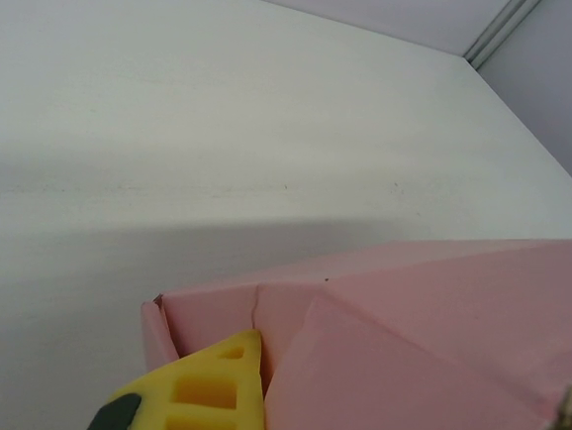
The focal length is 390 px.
Estimate the extra distance from the camera to point (361, 50) compared with point (285, 195). Reply in plain English.
=> That's about 21.1 cm.
Estimate the extra distance from the camera to point (412, 225) compared with point (86, 64). Reply in plain English.
=> That's about 5.2 cm.
Estimate the extra distance from the camera to point (381, 46) compared with point (244, 320). Reply in plain English.
=> That's about 40.9 cm.
In this image, is point (176, 420) over 5 cm away from the camera?
=> yes
